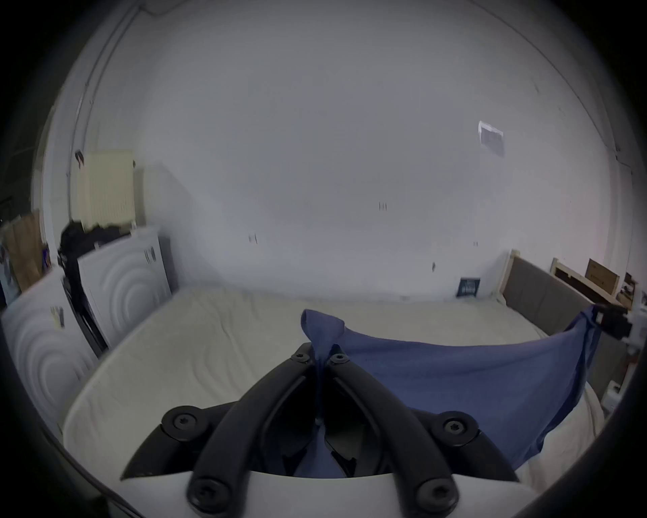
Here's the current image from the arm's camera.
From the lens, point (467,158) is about 29.0 in away.
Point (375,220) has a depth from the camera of 35.0 in.
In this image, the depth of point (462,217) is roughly 33.4 in.
